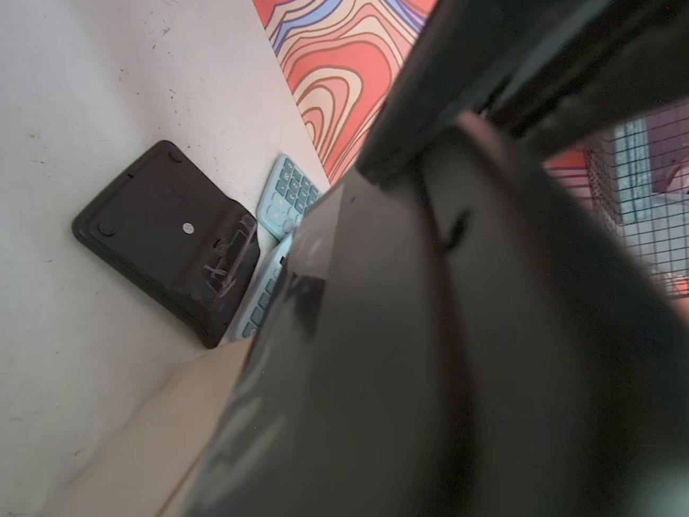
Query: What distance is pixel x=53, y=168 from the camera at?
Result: 10 inches
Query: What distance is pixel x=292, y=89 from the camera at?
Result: 23 inches
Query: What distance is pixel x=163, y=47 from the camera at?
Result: 14 inches
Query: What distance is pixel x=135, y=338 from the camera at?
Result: 11 inches
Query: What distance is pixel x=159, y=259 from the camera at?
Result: 11 inches
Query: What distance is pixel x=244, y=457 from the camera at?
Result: 3 inches
